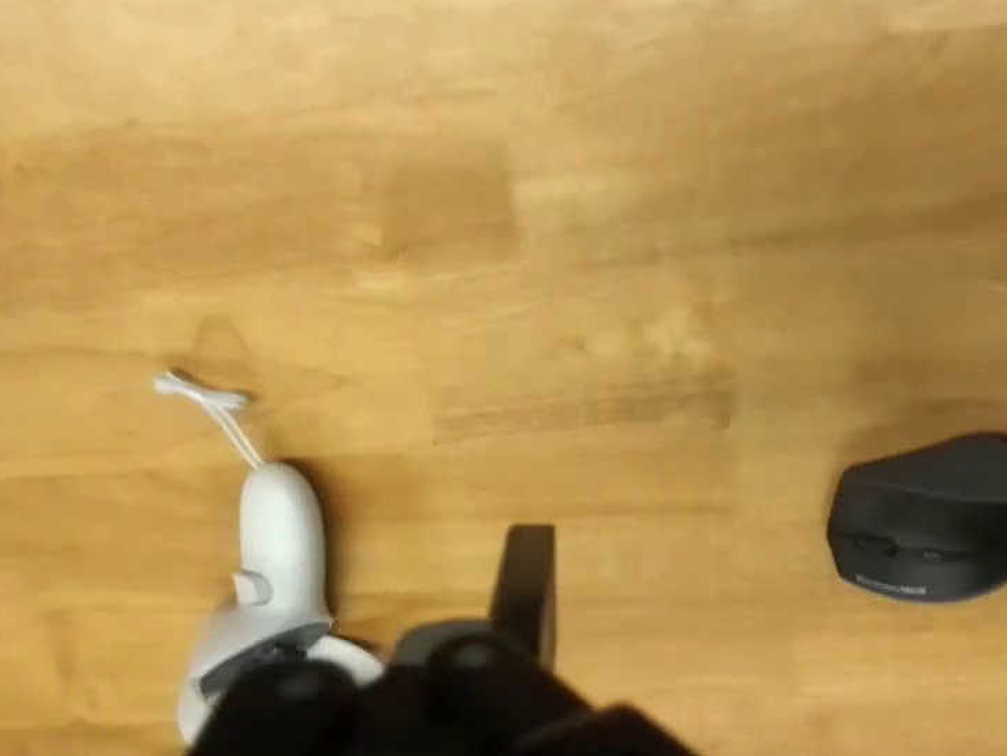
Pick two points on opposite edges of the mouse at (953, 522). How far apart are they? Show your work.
Physical size ~ 6.6 cm
Edge pixels: (933, 444), (973, 595)
Apparent size = sqrt((973 - 933)**2 + (595 - 444)**2) = 156 px
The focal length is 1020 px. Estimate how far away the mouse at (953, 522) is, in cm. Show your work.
Depth = focal length * physical size / apparent size = 1020 * 6.6 / 156 = 43.2 cm
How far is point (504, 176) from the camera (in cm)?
40.0
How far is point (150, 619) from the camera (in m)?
0.520
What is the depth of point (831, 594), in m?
0.481
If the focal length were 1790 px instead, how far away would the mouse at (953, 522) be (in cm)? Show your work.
Depth = focal length * physical size / apparent size = 1790 * 6.6 / 156 = 75.7 cm
